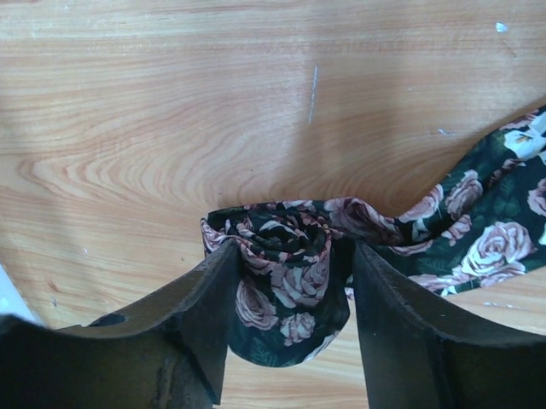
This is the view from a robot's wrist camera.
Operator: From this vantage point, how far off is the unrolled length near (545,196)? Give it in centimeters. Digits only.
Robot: 13.2
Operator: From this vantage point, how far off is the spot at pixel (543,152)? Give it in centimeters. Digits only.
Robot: 12.9
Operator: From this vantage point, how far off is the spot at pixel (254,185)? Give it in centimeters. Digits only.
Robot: 17.5
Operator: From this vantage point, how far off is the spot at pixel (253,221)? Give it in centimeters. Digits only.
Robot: 15.3
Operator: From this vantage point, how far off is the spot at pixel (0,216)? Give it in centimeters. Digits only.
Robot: 23.3
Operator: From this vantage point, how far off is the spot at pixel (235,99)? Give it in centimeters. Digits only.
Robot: 16.1
